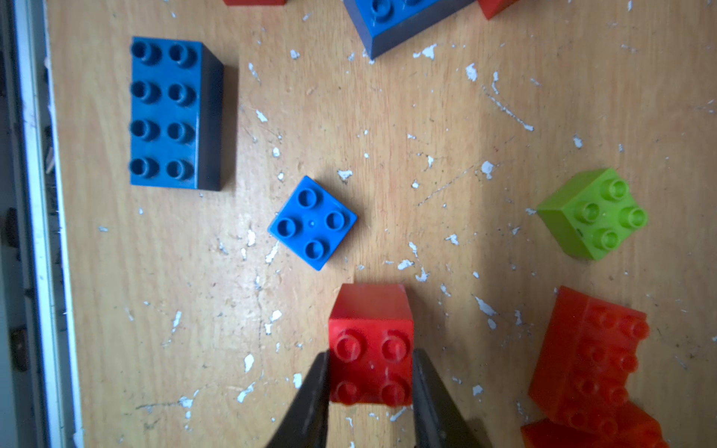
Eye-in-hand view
Taking depth into account, what's the distance between the blue square brick near (312,222) and the red square brick near (371,341)?
(a) 6 cm
(b) 4 cm
(a)
Depth to the lime green brick near (593,213), please.
(a) 17 cm
(b) 12 cm
(b)
Are the camera and the blue square brick near (312,222) separated by more than 7 cm?
(a) No
(b) Yes
(b)
For the point at (555,69) and the red square brick near (371,341), how much farther from the camera is the first?
(a) 5 cm
(b) 3 cm
(a)
Is the point at (392,179) less than 8 cm from the camera?
(a) Yes
(b) No
(b)
distance from camera to the point at (565,417)?
(a) 8 cm
(b) 3 cm
(c) 13 cm
(d) 5 cm
(c)
